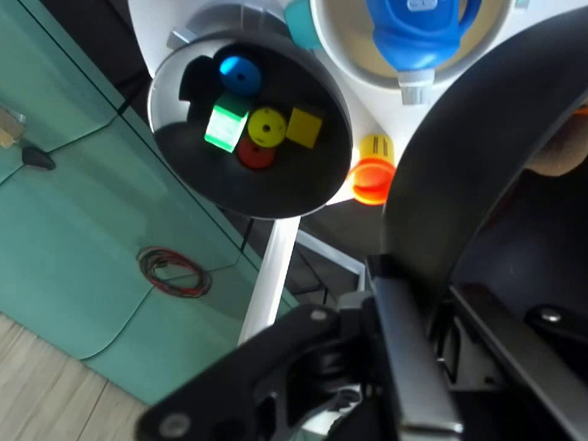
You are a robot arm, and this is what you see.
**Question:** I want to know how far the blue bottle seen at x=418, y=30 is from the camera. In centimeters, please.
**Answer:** Looks like 26.4 cm.

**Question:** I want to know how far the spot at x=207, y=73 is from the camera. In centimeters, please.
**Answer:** Looks like 37.2 cm.

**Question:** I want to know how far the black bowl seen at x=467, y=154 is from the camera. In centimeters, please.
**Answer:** Looks like 11.9 cm.

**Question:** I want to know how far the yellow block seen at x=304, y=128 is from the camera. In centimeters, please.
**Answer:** Looks like 40.8 cm.

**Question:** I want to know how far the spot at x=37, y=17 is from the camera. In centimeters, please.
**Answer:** Looks like 143.9 cm.

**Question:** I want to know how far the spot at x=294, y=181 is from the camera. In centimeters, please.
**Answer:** Looks like 42.1 cm.

